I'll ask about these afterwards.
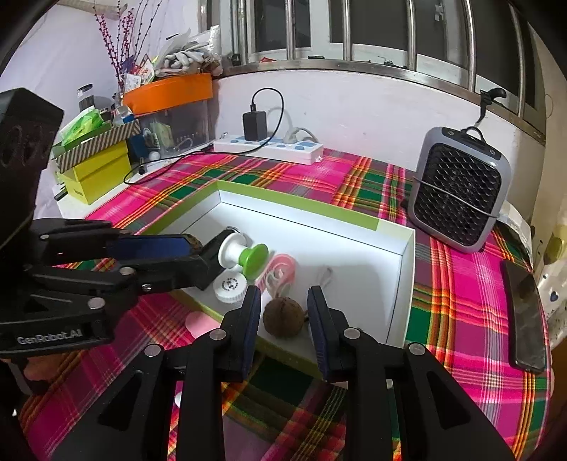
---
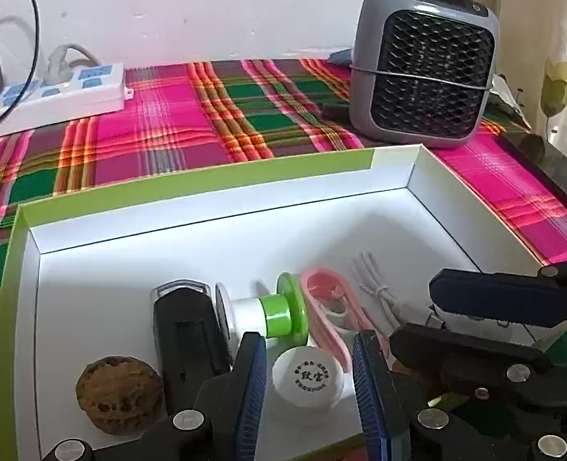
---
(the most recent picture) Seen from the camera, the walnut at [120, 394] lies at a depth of 11.8 centimetres.
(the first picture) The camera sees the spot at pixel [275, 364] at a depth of 13.0 centimetres.
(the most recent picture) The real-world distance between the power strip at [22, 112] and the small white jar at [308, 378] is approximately 33.7 centimetres.
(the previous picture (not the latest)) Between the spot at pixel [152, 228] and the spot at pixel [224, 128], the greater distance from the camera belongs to the spot at pixel [224, 128].
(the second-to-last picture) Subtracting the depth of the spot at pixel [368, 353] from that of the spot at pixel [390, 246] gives 13.6 centimetres.
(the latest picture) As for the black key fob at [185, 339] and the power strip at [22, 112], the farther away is the power strip.
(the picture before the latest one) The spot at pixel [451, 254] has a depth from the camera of 20.4 centimetres.
